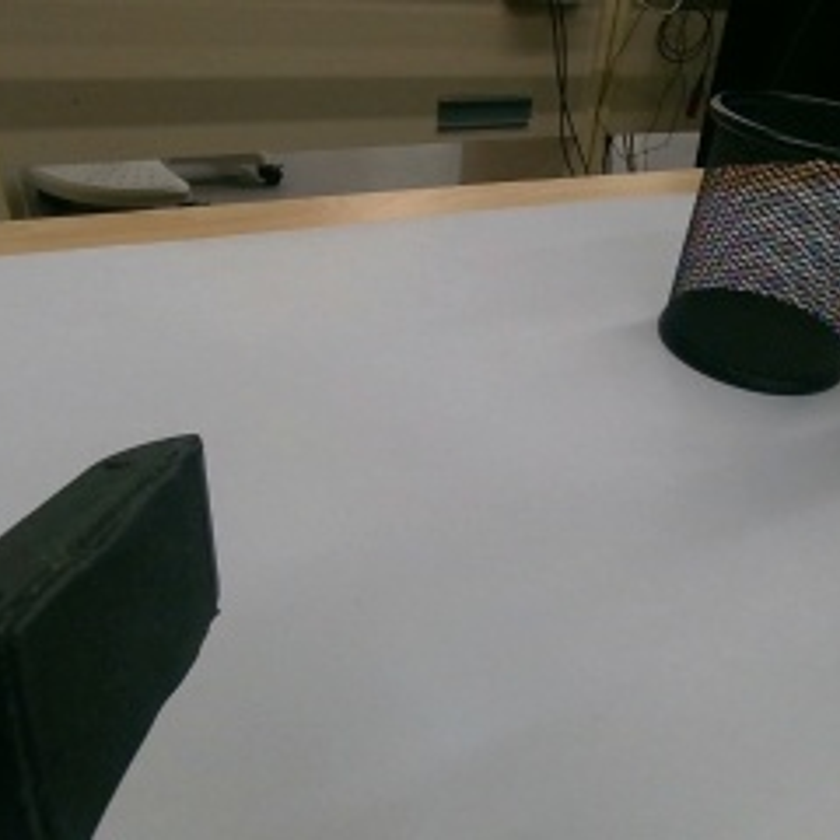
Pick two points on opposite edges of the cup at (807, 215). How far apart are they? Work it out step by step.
True size ≈ 12.2 cm
Edges: (767, 389), (834, 103)
Size in pixels = √((834 − 767)² + (389 − 103)²) = 294 px
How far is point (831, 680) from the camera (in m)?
0.197
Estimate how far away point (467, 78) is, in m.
1.471
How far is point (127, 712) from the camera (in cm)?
7.3
